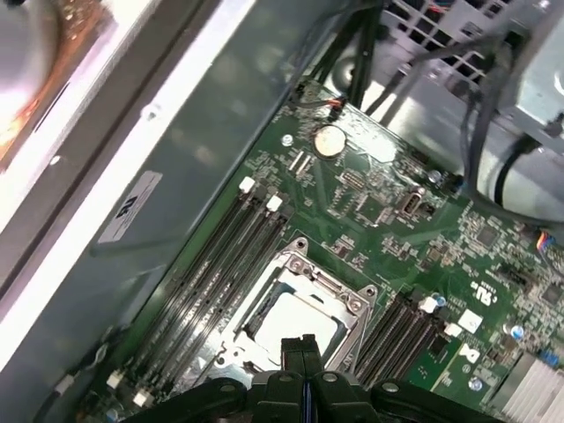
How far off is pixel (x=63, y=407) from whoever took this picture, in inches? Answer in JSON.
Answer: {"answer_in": 7.9}
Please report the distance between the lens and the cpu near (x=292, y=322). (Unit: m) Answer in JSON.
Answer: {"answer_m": 0.223}
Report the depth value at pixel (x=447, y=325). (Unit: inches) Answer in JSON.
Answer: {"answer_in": 8.6}
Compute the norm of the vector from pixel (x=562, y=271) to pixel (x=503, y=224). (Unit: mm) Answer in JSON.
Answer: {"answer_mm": 51}
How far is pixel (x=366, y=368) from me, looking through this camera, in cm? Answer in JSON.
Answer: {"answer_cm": 22.7}
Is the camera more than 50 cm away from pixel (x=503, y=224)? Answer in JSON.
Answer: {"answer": false}
